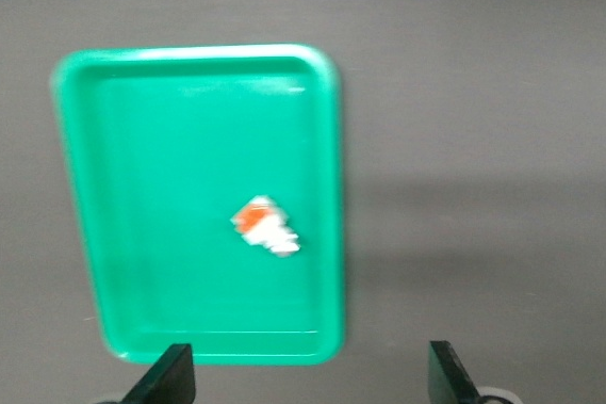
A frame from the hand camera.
After the wrist spins the camera 360 degrees about its viewing axis, where does the green tray seen at (x=154, y=166) appear, left or right?
Answer:
Left
If you cut the photo in half but wanted to keep the part of the green tray seen at (x=154, y=166), which half would you throw away, right or left?
Answer:
Right
